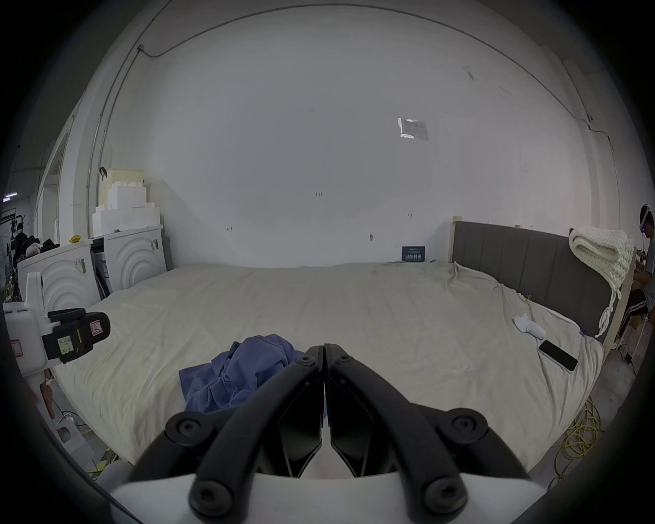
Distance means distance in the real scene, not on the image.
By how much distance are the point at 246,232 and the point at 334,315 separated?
3.110 feet

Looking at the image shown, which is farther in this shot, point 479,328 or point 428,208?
point 428,208

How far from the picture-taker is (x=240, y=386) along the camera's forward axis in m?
0.240

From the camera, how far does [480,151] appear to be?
1.060 meters

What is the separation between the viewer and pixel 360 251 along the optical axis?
4.166ft

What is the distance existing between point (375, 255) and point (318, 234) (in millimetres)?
404

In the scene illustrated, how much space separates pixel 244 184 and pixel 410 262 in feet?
4.030

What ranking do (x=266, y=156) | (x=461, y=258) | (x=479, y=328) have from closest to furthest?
(x=479, y=328) → (x=461, y=258) → (x=266, y=156)

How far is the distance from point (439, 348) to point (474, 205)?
51.39 inches

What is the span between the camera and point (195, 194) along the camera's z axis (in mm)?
1190

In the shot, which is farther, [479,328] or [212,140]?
[212,140]

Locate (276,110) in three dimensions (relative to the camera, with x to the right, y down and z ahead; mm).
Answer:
(-358, -1055, 1049)

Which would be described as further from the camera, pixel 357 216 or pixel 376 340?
pixel 357 216

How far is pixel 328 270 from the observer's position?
111.4cm

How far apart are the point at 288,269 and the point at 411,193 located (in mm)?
946

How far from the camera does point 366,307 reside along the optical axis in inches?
25.46

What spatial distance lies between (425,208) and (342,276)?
0.769m

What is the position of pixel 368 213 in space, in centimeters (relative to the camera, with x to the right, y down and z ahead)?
(26.5, -31.9, 121.4)

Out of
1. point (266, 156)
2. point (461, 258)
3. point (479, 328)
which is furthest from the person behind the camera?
point (266, 156)

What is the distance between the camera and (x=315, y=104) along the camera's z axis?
1.039m

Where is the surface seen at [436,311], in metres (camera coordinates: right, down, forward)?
(0.368, 0.167, 0.577)

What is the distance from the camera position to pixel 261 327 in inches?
20.82

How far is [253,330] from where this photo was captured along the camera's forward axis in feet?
1.677
